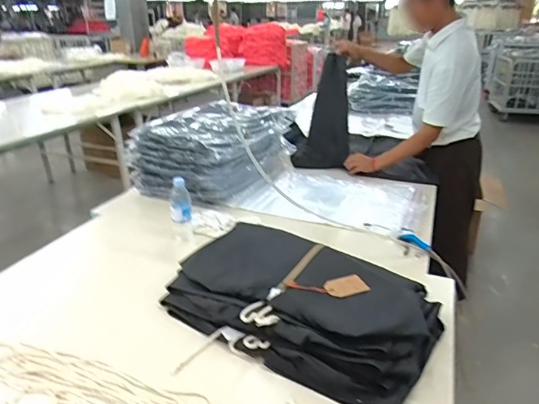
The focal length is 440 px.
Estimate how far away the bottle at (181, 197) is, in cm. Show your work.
Opposite edges: (180, 176), (180, 223)
Real size ≈ 14.6 cm
Apparent size = 223 - 176 = 47 px
Depth = focal length × real size / apparent size = 440 × 14.6 / 47 = 136.7 cm
